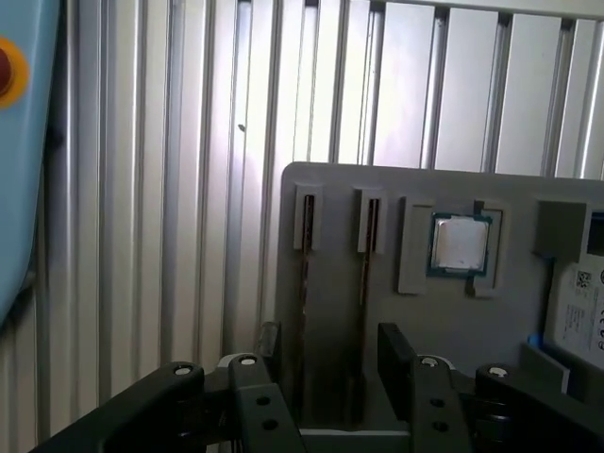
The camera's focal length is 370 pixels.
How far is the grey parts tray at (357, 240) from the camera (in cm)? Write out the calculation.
True span ≈ 17.3 cm
Opposite edges: (276, 286), (546, 299)
Span in pixels = sqrt((546 - 276)^2 + (299 - 286)^2) = 270 px
Distance from the camera = focal length * true span / span in pixels = 370 * 17.3 / 270 = 23.7 cm
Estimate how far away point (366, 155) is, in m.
0.231
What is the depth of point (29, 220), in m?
0.203
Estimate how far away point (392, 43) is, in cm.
22.4
